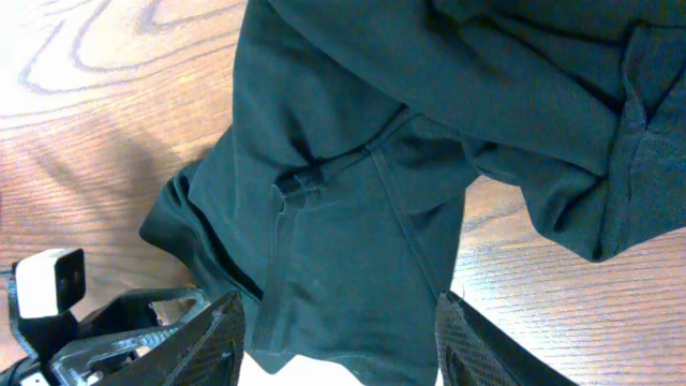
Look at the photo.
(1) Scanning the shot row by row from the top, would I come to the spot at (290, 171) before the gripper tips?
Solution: Yes.
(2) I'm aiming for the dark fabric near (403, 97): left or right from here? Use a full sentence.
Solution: The dark fabric near (403, 97) is positioned to the gripper's right.
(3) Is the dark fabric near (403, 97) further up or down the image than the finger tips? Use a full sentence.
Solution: In the image, the dark fabric near (403, 97) appears further up.
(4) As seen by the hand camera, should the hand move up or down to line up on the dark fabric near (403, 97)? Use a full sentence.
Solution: To aim directly at the dark fabric near (403, 97), the end effector must shift, in its own camera frame, up.
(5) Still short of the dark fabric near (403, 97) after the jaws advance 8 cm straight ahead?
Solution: yes
